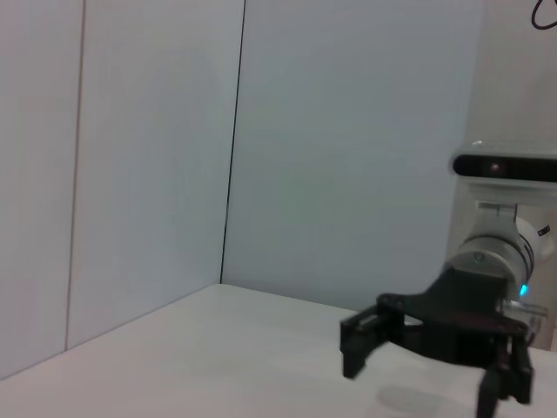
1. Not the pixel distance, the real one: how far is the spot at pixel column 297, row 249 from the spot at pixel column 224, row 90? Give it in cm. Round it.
about 30 cm
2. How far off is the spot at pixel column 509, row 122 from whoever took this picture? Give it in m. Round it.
about 1.85 m
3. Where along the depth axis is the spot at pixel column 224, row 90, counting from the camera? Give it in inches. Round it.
about 35 in
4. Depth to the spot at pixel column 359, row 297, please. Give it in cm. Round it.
about 91 cm
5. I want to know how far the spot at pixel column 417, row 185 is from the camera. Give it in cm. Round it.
about 88 cm
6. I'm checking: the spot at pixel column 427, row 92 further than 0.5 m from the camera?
yep
